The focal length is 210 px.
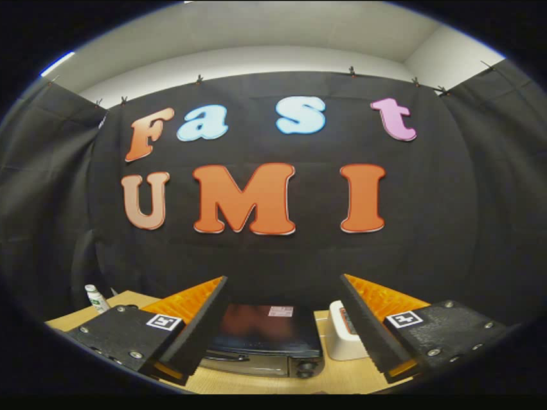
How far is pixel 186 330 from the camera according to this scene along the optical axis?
73mm

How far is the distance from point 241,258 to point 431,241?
2.447 ft

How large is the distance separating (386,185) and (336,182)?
193 mm

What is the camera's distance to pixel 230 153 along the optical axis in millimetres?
740

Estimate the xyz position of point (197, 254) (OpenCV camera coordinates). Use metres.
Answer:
(-0.292, 0.215, 0.744)

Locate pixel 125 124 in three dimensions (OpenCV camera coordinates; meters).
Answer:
(-0.779, -0.474, 0.815)

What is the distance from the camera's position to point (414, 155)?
0.68m

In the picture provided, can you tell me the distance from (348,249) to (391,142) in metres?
0.49

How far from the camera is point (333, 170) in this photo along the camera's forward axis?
2.290 ft

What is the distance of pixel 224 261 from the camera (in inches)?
28.72

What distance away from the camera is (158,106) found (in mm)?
795

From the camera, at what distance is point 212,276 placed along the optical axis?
736 mm

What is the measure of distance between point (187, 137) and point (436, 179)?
1038 millimetres

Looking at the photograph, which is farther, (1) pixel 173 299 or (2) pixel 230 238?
(2) pixel 230 238

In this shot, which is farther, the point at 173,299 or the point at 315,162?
the point at 315,162

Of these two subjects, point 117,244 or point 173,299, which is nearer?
point 173,299

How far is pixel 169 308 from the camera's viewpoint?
0.09 m
